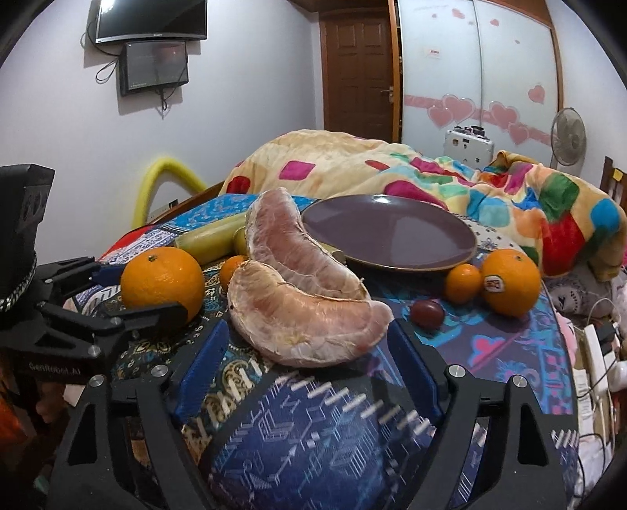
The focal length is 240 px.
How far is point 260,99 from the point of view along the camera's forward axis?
164.7 cm

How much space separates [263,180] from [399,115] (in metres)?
1.596

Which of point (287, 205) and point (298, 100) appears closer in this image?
point (287, 205)

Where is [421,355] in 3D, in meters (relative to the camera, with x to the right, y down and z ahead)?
(0.042, 0.035, 0.077)

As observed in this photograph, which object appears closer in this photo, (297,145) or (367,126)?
(297,145)

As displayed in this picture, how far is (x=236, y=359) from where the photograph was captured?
13.5 cm

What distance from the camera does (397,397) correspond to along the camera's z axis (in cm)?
10.9

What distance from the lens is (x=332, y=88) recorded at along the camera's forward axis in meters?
2.256

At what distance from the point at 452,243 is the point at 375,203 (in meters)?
0.130

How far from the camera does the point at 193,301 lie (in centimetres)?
15.0

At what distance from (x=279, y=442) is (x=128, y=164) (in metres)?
1.328

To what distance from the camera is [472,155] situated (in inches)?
48.91

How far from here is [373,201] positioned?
0.326 meters

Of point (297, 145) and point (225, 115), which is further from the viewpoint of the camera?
point (225, 115)

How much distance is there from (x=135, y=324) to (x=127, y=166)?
1.240 meters

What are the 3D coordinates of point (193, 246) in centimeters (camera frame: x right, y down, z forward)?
(-10.6, -1.3, 21.1)

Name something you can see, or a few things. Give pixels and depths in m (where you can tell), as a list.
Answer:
- colourful quilt [431,176]: 0.625 m
- dark red fruit [427,314]: 0.145 m
- small tangerine [463,282]: 0.155 m
- purple plate [392,239]: 0.246 m
- power strip [596,353]

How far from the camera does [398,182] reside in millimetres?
460
